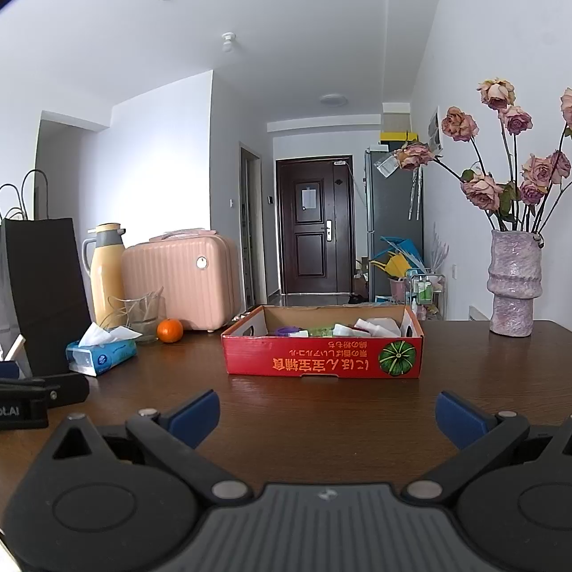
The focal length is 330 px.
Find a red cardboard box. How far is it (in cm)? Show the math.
Location: (252, 351)
Opposite edges: (221, 340), (422, 342)
Size in the image = √((422 − 221)² + (342 − 340)²) = 201 px
True size ≈ 32.4 cm
Distance = focal length × true size / size in the image = 330 × 32.4 / 201 = 53.2 cm
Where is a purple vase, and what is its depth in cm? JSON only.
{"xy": [514, 271], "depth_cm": 64.3}
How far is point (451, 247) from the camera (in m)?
2.09
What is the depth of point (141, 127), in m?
2.68
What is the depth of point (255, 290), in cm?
434.5
